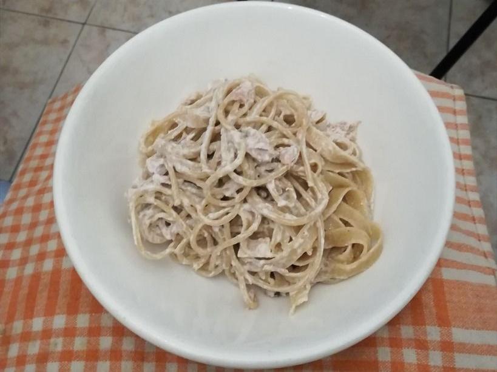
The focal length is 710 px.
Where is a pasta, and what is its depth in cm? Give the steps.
Position in the image: (255, 192)
Opposite edges: (140, 152), (380, 233)
Span in the image = √((380 - 140)² + (233 - 152)²) = 253 px
Actual span ≈ 14.0 cm
Distance from the camera = focal length × actual span / span in the image = 710 × 14.0 / 253 = 39.3 cm
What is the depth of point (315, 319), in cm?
37.3
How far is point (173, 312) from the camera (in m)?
0.370
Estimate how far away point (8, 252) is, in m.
0.438
